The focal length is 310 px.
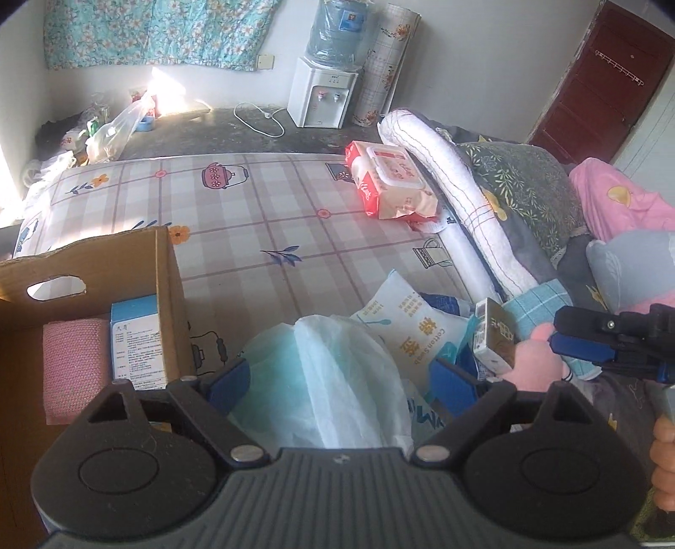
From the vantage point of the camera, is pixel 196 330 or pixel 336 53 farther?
pixel 336 53

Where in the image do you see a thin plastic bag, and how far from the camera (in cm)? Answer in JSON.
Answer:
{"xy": [321, 372], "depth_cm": 21.6}

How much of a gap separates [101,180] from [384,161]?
0.488 m

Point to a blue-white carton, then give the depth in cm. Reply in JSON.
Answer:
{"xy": [139, 338], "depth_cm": 26.0}

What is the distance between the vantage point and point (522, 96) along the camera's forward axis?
6.293ft

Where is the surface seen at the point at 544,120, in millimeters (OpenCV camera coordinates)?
(1848, -1521, 2136)

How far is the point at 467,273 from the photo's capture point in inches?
18.04

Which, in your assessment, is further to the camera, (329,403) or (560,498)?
(329,403)

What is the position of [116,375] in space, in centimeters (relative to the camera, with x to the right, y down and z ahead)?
(-21.3, 8.3, 23.5)

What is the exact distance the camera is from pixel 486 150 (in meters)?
0.526

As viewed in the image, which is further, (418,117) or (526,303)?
(418,117)

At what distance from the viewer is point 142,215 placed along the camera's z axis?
0.380m

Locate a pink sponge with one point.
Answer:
(72, 363)

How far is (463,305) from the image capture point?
36.4cm

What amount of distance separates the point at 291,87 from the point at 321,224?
59.28 inches

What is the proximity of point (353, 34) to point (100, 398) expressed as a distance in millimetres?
1672

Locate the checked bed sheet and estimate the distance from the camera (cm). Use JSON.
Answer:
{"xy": [262, 220], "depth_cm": 42.8}

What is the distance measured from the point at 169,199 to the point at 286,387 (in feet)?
1.145

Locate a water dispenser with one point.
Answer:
(325, 93)

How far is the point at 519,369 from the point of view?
30.7 cm

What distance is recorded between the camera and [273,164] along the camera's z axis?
50.7 cm

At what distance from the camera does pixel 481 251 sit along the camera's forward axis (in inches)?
17.90

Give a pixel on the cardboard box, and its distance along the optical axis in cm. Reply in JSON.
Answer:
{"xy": [106, 262], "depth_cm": 23.3}
